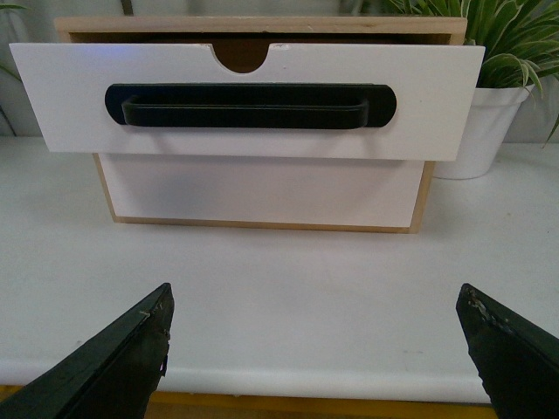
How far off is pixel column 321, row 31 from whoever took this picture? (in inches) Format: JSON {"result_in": 11.4}
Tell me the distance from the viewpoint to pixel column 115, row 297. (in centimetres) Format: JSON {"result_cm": 30.6}
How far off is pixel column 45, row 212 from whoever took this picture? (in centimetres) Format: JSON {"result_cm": 43.6}
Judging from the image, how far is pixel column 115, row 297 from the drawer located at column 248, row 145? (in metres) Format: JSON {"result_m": 0.179}
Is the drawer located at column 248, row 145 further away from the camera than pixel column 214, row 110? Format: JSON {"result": true}
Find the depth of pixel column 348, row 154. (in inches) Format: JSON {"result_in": 10.5}
